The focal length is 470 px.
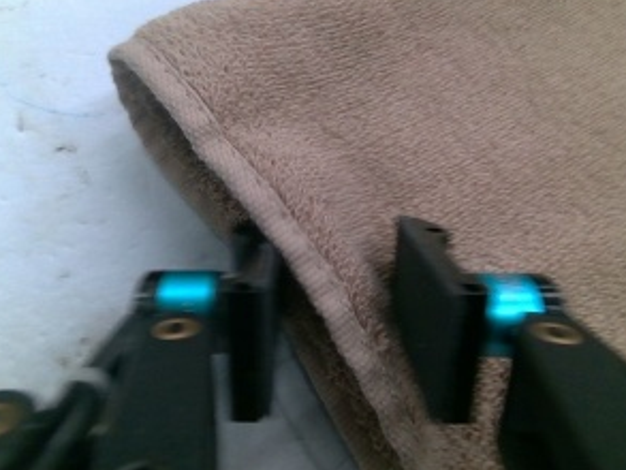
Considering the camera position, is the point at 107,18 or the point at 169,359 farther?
the point at 107,18

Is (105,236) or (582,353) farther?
(105,236)

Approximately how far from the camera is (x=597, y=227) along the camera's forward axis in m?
0.124

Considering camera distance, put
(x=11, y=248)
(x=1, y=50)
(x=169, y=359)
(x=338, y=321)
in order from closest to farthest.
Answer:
1. (x=169, y=359)
2. (x=338, y=321)
3. (x=11, y=248)
4. (x=1, y=50)

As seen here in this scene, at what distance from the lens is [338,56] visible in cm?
11.4

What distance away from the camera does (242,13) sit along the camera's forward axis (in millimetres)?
101

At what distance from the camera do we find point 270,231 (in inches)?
3.29

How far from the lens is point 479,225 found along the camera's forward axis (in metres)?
0.112

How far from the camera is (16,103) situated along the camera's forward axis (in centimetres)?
12.2

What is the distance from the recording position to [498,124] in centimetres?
13.8

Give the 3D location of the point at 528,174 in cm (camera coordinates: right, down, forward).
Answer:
(5.9, -1.7, 12.9)

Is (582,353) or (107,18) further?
(107,18)

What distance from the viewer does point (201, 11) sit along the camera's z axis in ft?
0.322

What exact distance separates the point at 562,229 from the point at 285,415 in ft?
0.272

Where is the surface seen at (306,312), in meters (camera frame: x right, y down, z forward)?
(-0.001, 0.015, 0.088)

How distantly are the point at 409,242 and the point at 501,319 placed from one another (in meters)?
0.021

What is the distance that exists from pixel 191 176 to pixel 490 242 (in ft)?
0.230

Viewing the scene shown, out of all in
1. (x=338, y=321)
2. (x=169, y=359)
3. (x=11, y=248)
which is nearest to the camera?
(x=169, y=359)

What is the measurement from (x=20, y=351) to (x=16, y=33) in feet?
0.318

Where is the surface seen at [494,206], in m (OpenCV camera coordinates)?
(0.045, -0.007, 0.118)

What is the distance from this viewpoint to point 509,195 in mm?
122

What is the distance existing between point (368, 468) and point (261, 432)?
0.026 metres

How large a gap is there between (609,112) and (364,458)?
14.5 centimetres
